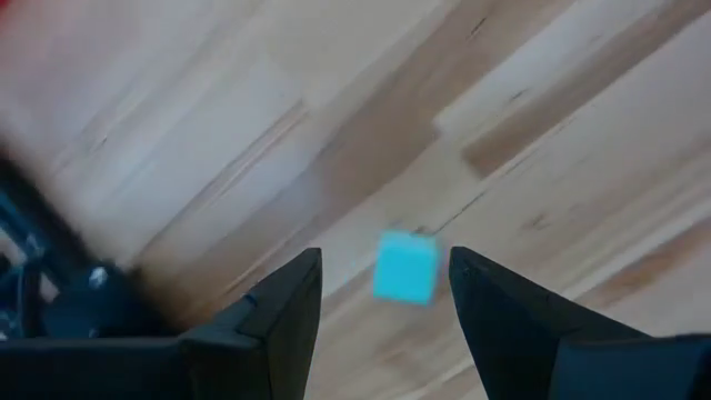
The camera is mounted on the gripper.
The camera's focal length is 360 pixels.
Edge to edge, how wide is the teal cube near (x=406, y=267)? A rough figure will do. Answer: 3 centimeters
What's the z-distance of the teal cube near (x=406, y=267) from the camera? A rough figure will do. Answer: 18 centimeters
